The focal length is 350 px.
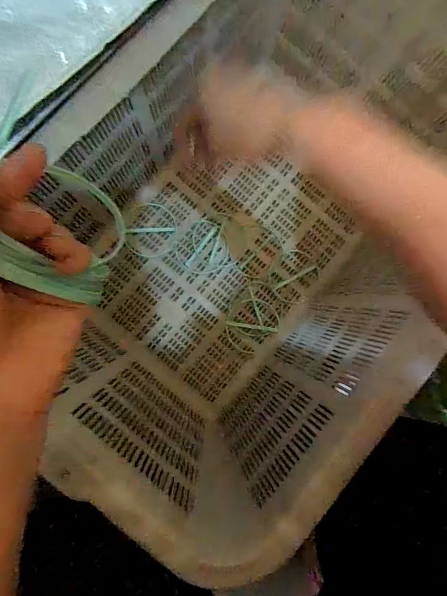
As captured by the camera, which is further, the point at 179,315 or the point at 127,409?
the point at 179,315

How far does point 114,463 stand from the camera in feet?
0.978

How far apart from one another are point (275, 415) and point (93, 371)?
0.727 feet

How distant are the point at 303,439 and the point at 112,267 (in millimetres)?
369

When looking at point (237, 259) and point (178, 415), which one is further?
point (237, 259)

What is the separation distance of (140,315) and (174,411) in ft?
0.539

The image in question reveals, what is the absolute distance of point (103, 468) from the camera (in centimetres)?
28.6

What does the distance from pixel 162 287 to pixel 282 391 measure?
9.74 inches

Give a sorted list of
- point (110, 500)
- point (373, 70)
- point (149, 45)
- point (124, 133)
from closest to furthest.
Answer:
point (110, 500) → point (149, 45) → point (124, 133) → point (373, 70)

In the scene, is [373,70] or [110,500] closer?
[110,500]

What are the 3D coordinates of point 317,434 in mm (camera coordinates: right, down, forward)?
(90, 130, 334)

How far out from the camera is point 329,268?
57.4 cm

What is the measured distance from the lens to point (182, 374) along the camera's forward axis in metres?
0.552

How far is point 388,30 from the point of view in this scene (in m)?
0.441

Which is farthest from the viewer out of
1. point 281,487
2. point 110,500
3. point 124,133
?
point 124,133

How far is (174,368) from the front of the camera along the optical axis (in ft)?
1.813

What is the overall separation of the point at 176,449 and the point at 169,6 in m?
0.482

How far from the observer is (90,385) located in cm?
37.8

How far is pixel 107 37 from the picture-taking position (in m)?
0.339

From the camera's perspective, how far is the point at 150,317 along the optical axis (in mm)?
558

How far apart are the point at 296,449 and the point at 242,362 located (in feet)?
0.746

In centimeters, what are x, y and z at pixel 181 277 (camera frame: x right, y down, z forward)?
(-6.8, -3.4, 56.3)

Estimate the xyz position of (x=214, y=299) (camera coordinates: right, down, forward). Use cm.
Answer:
(-1.4, 0.2, 56.8)
